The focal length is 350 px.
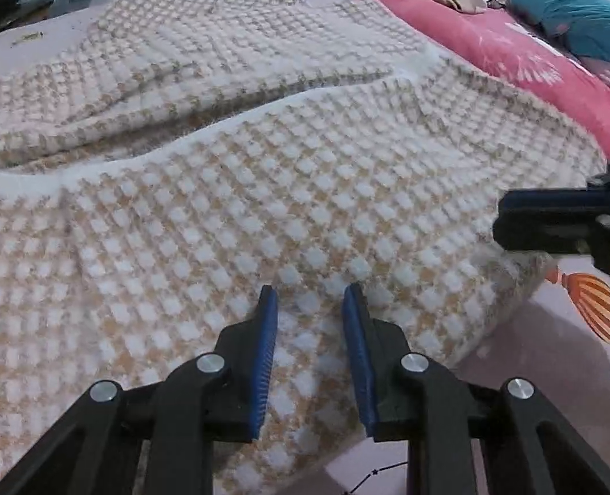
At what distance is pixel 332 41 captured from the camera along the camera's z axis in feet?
0.867

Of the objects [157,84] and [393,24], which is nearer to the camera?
[157,84]

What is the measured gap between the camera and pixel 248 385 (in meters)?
0.079

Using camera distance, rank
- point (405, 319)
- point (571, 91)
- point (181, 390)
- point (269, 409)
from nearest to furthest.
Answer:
point (181, 390) → point (269, 409) → point (405, 319) → point (571, 91)

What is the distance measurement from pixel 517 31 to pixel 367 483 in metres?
0.809

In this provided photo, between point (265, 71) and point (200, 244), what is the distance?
0.131 m

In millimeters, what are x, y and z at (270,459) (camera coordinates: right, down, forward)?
(-10, 66, 94)

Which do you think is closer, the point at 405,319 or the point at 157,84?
the point at 405,319

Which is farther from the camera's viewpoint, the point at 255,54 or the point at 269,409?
the point at 255,54

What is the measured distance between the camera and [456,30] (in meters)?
0.379

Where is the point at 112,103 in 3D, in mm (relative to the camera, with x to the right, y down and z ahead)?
(-125, -90, 188)

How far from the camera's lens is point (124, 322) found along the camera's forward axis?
0.117 metres

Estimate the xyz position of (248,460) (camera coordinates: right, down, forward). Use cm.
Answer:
(-1.7, 6.6, 9.2)

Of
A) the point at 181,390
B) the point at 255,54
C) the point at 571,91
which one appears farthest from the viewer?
the point at 571,91

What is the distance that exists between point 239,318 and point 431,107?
19.2 cm

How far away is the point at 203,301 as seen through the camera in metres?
0.125

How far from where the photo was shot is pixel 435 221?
0.152 metres

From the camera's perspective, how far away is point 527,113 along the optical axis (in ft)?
0.759

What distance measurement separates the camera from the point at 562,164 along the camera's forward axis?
0.201 meters

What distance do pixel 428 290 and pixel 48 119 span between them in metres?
0.239

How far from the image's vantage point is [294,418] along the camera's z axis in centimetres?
10.0

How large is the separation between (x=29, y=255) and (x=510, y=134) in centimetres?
31.7

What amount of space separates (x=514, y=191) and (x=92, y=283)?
0.181 metres
